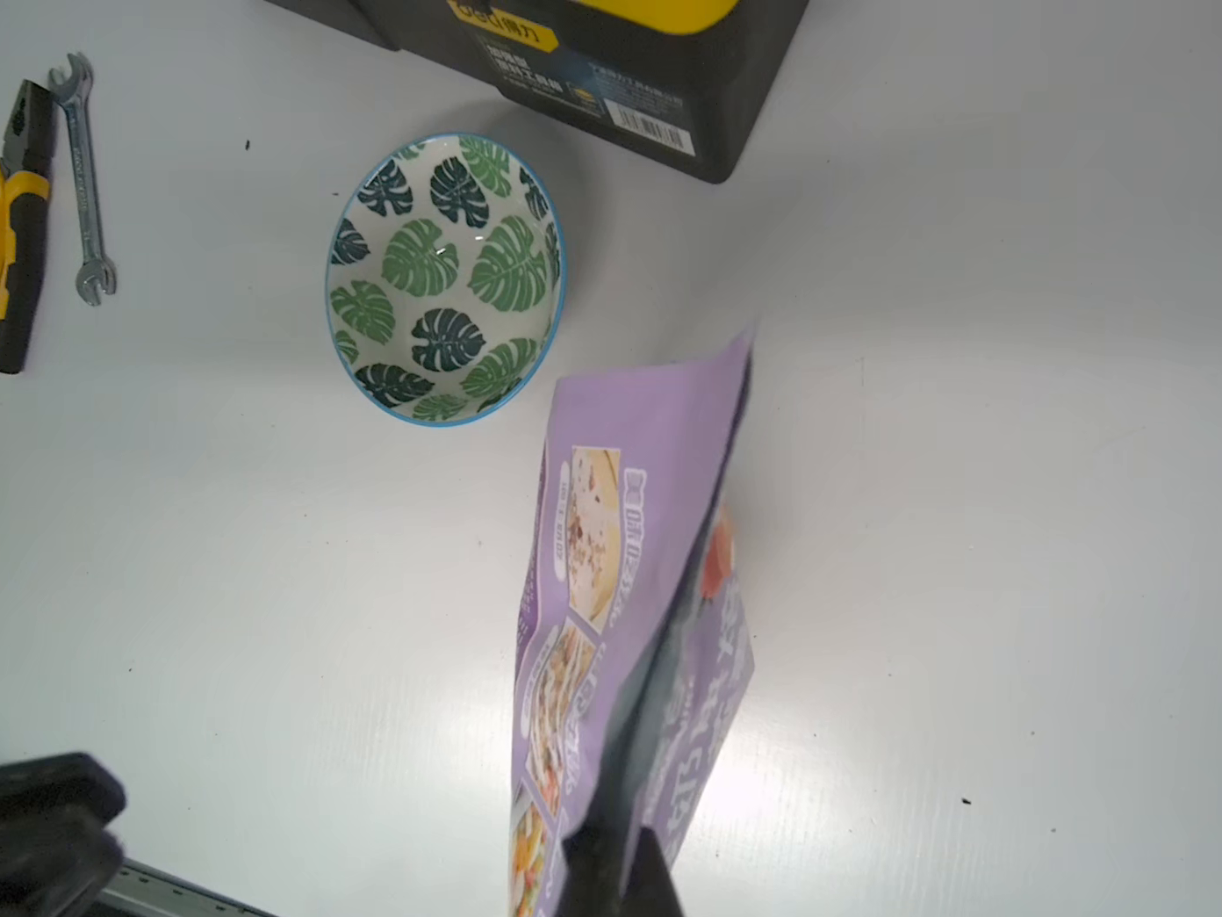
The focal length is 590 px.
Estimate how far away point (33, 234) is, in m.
0.395
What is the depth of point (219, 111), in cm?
36.3
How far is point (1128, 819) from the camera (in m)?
0.257
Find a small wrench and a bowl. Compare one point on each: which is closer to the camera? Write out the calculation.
Small wrench: at (68, 85), depth ≈ 38.6 cm
Bowl: at (443, 291), depth ≈ 31.8 cm
Depths: 31.8 < 38.6
Closer: bowl
